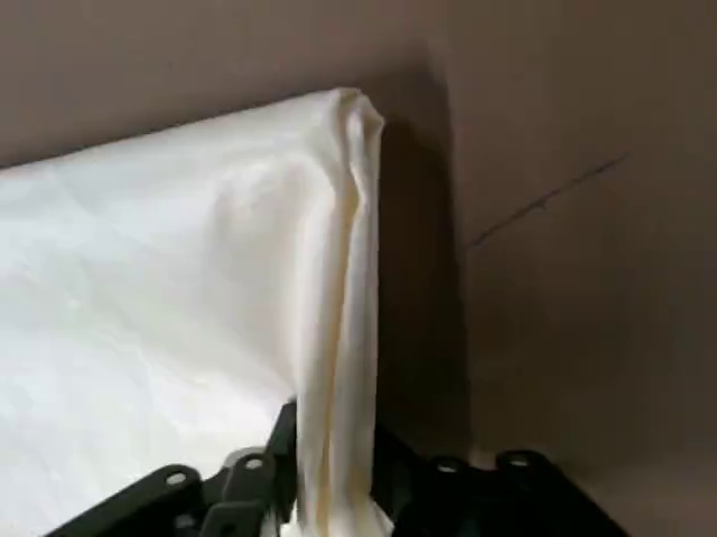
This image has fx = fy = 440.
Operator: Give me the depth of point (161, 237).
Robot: 14.4 centimetres
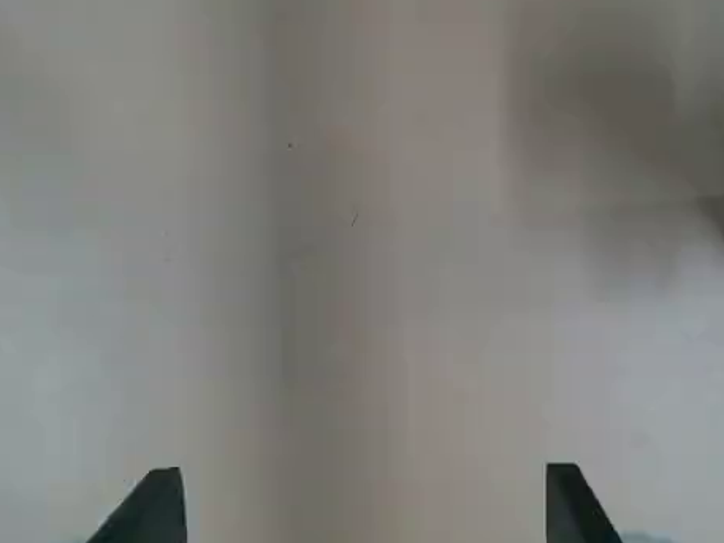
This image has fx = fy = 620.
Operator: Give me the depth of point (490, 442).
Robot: 65.6 centimetres
